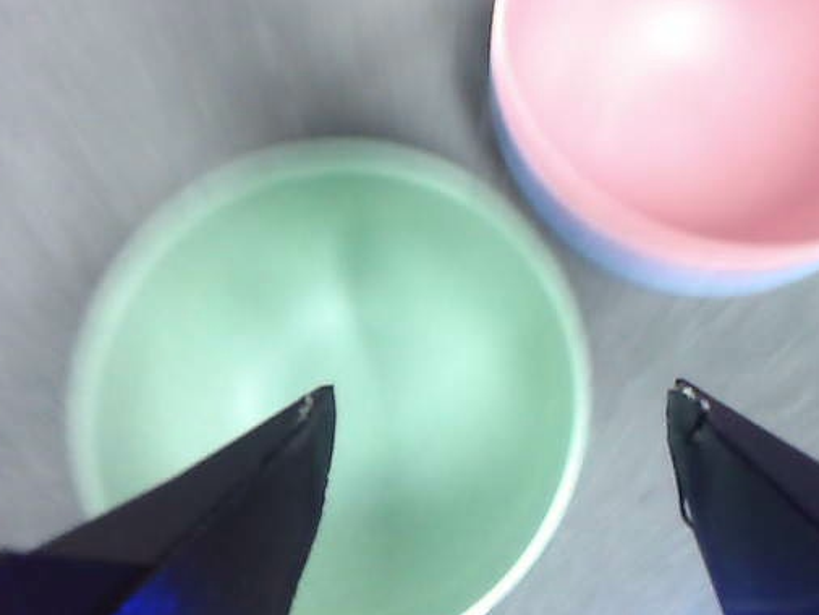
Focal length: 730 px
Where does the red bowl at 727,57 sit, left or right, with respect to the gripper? Right
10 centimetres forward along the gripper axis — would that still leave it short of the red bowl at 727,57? Yes
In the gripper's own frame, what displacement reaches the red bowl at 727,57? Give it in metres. 0.093 metres to the right, 0.043 metres up and 0.201 metres forward
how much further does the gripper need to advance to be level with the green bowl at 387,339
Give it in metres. 0.142 metres
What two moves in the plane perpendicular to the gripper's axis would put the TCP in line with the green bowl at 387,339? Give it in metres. 0.046 metres to the left and 0.058 metres down
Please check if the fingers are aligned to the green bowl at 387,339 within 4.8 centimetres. No
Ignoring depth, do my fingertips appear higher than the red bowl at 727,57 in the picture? No
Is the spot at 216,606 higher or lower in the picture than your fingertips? Lower
